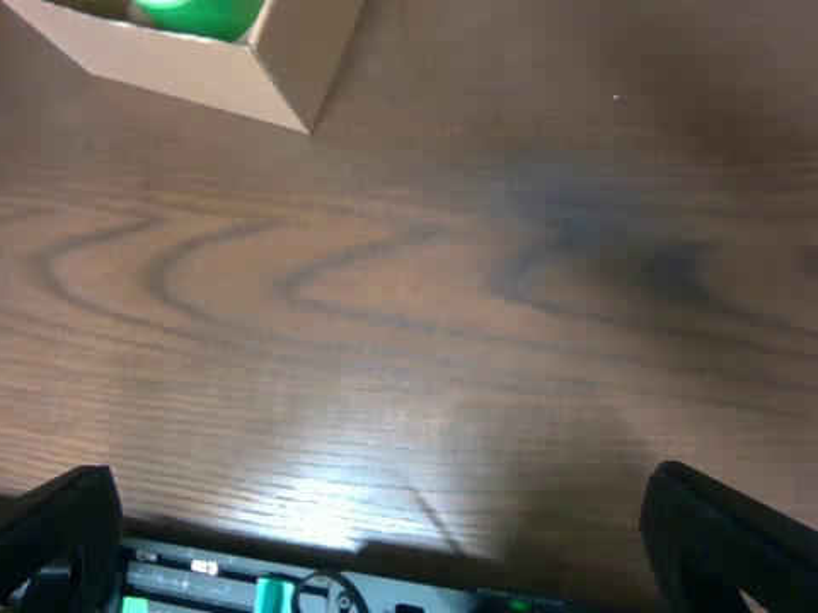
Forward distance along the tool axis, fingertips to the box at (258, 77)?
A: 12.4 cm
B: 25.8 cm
B
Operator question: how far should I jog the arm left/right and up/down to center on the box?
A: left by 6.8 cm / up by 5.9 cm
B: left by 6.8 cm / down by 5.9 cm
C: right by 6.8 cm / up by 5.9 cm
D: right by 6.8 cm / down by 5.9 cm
A
